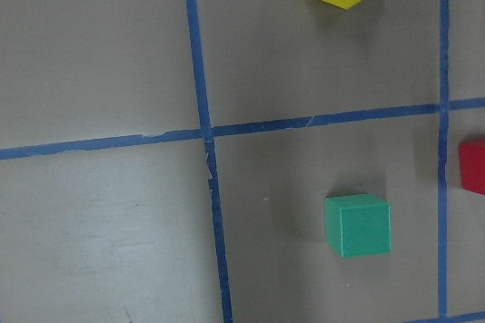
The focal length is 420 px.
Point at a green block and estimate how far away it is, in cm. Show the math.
Position in the image: (358, 230)
Endpoints: (326, 227), (390, 223)
Span in pixels = sqrt((390 - 326)^2 + (227 - 223)^2) = 64 px
Real span: about 6.2 cm
Distance from the camera = focal length * real span / span in pixels = 420 * 6.2 / 64 = 40.7 cm
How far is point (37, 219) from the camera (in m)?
0.426
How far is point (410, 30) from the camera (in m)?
0.415
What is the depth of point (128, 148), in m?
0.418
